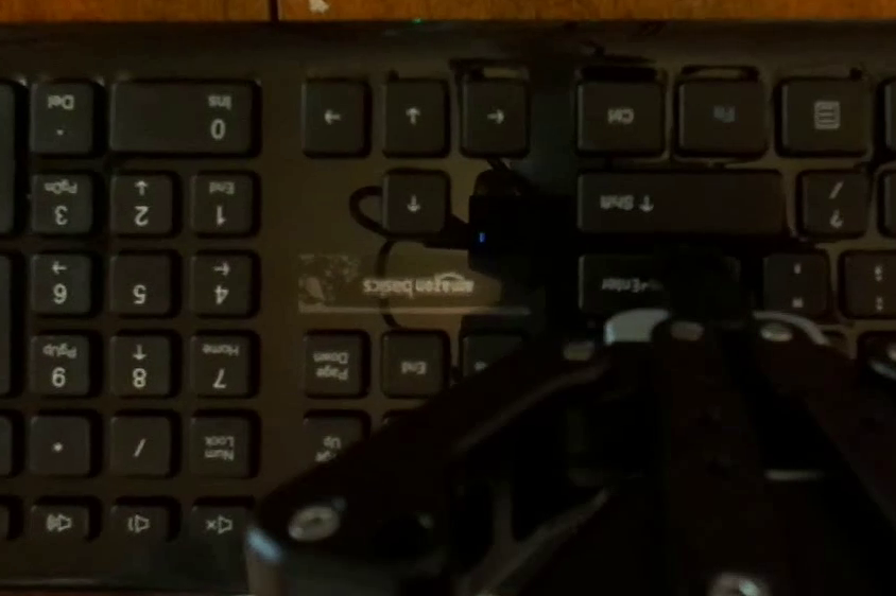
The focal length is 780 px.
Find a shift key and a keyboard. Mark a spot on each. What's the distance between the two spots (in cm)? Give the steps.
Shift key: pixel (632, 202), depth ≈ 18.1 cm
Keyboard: pixel (263, 221), depth ≈ 18.6 cm
Difference in the image plane ≈ 8.7 cm
Depth difference = 18.6 − 18.1 = 0.5 cm
Distance = √(difference in the image plane² + depth difference²) = √(8.7² + 0.5²) = 8.7 cm
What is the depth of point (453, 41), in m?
0.186
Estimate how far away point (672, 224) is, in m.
0.180
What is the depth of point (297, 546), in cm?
8.2
